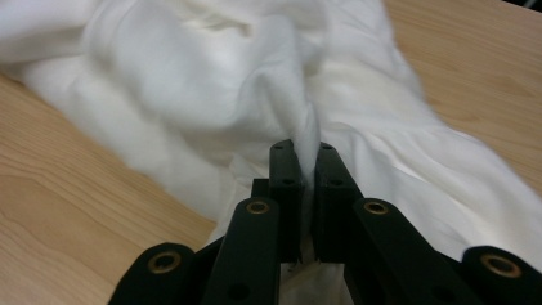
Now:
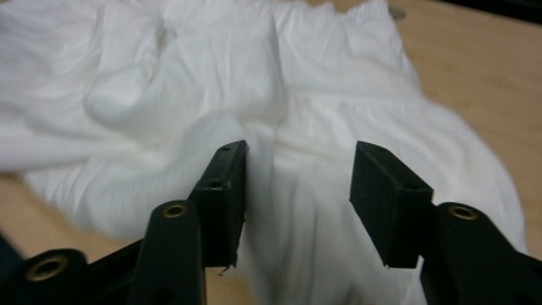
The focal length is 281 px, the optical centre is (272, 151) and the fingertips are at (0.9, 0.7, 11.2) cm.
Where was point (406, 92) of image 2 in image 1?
[411, 109]
